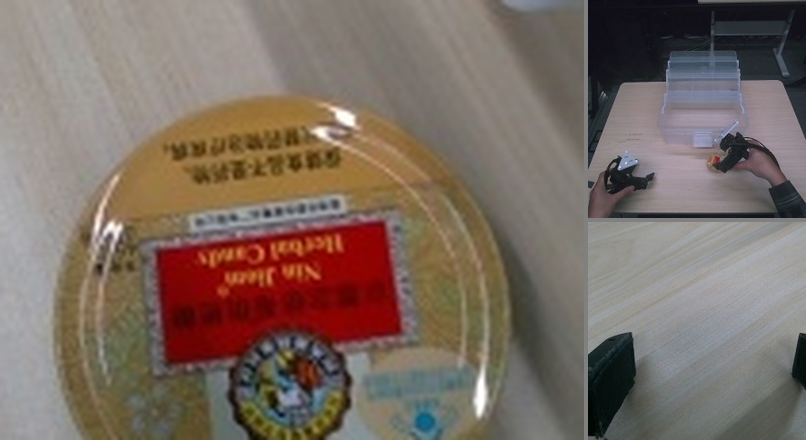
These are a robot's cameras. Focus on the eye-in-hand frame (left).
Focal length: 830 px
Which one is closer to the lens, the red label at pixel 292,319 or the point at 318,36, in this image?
the red label at pixel 292,319
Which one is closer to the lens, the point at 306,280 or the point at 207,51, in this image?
the point at 306,280
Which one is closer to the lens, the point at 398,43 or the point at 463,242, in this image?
the point at 463,242
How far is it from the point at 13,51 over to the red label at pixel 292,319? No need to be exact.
79mm
